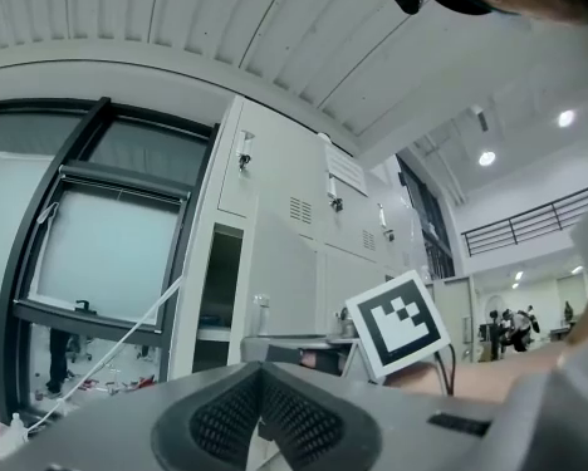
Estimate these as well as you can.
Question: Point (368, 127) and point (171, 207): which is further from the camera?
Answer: point (368, 127)

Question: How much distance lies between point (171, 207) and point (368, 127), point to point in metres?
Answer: roughly 1.84 m

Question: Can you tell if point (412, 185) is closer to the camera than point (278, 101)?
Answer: no

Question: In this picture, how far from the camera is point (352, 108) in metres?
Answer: roughly 1.61 m

